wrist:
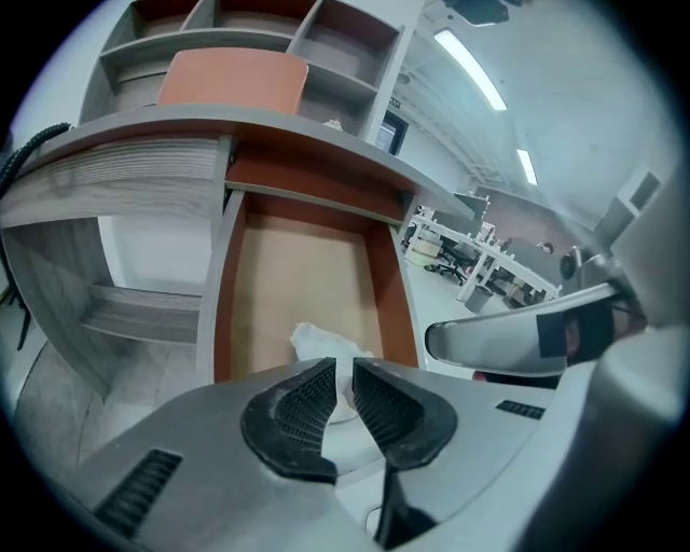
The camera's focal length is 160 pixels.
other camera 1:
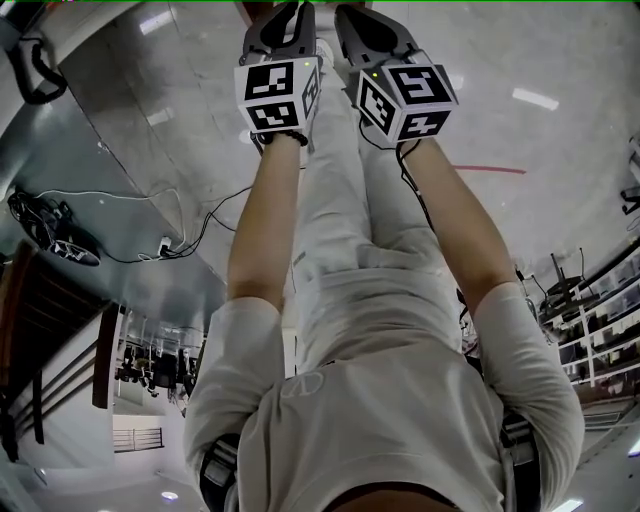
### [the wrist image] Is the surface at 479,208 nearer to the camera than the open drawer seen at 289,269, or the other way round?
The open drawer seen at 289,269

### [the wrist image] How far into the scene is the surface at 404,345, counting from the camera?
Roughly 165 mm

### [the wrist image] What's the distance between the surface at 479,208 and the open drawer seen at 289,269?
Roughly 2433 mm

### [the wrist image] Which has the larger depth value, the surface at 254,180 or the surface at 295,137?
The surface at 254,180

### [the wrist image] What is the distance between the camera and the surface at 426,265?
Roughly 2688 mm

